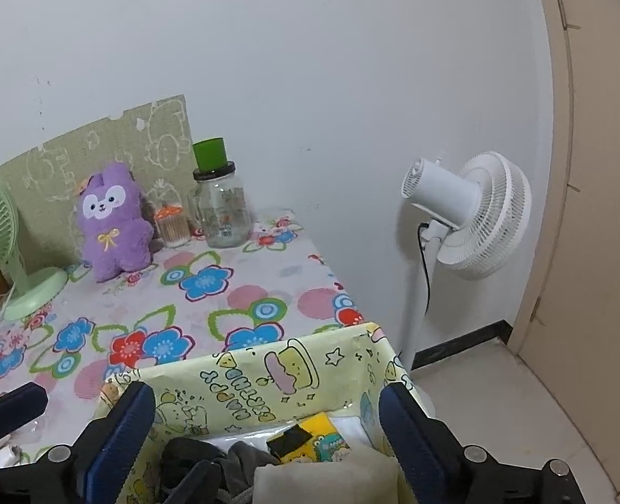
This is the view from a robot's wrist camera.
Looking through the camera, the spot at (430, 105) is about 700 mm away.
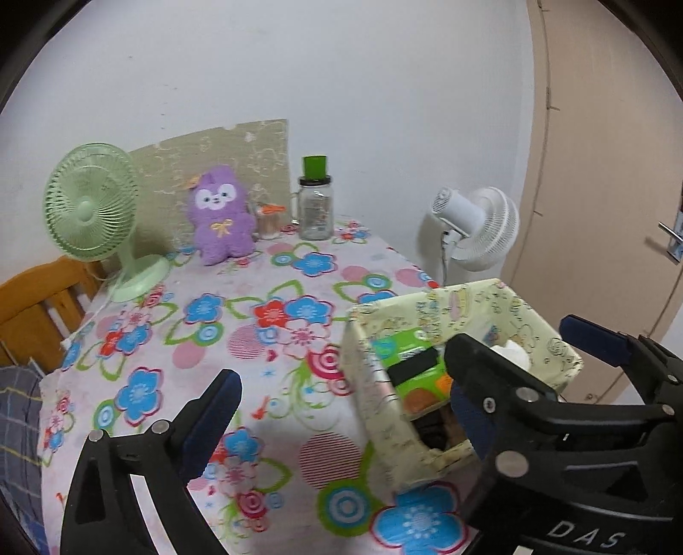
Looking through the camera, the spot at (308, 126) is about 543 mm away.
